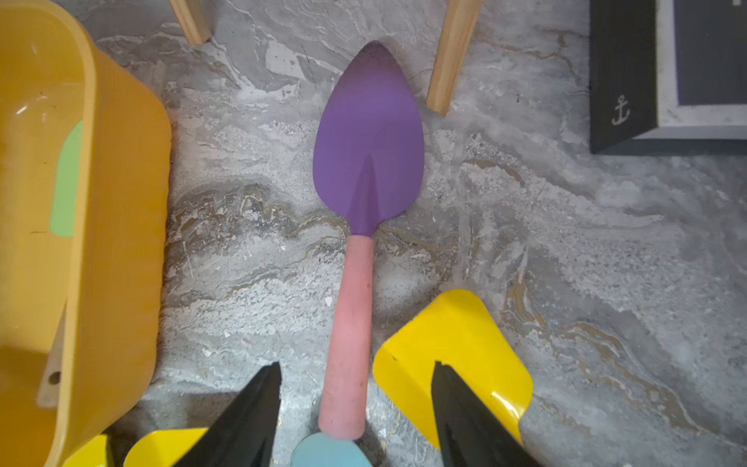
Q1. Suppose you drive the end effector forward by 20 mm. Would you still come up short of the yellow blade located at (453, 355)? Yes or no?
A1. Yes.

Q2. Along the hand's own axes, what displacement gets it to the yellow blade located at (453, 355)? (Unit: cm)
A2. 6 right, 4 down, 4 forward

